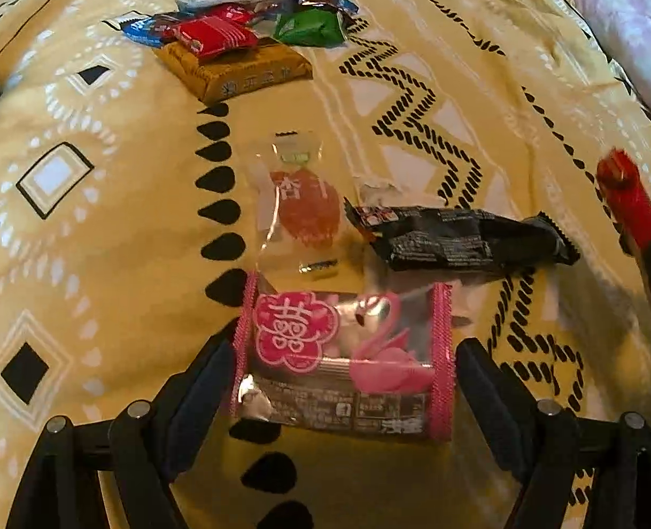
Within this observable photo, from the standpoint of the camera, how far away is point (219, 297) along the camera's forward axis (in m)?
0.121

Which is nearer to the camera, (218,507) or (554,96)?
(218,507)

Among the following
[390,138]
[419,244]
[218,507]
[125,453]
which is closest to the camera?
[125,453]

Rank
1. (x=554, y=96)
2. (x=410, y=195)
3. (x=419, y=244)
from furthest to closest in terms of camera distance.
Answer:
(x=554, y=96) > (x=410, y=195) > (x=419, y=244)

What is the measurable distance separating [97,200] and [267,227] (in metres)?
0.085

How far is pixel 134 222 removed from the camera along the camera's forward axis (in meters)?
0.125

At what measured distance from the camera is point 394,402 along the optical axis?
0.100 m

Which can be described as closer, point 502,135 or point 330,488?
point 330,488

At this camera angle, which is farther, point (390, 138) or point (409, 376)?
point (390, 138)

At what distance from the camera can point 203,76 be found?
0.161 meters

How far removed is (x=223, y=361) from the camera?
0.097 metres

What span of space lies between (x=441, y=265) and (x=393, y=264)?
2.3 centimetres

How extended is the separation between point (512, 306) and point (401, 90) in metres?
0.170

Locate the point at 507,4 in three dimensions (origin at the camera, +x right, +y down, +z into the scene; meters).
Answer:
(0.333, -0.489, 0.398)

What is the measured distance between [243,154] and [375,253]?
83 millimetres

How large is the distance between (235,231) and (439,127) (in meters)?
0.156

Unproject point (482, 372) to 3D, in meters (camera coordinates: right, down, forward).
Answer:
(0.046, 0.032, 0.085)

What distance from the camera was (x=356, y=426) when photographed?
101 millimetres

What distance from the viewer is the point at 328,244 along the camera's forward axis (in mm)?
141

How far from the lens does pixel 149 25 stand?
0.183 meters

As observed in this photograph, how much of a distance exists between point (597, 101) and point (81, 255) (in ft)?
1.908

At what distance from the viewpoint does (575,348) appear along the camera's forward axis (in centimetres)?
14.2

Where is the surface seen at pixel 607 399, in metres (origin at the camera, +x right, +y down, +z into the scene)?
(0.165, 0.083, 0.128)
